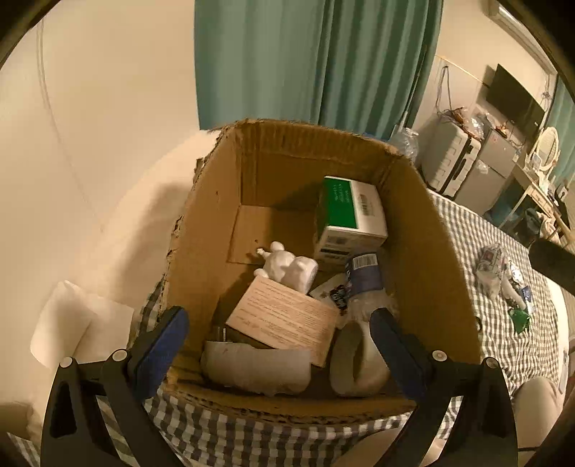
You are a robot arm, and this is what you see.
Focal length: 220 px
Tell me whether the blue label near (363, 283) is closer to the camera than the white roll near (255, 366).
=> no
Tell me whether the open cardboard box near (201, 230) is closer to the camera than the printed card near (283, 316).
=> yes
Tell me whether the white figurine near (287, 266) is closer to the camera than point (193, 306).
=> no
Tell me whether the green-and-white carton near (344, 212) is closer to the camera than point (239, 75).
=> yes
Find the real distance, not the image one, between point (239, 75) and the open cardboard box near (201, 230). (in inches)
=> 27 inches
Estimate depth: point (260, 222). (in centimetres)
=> 32 centimetres
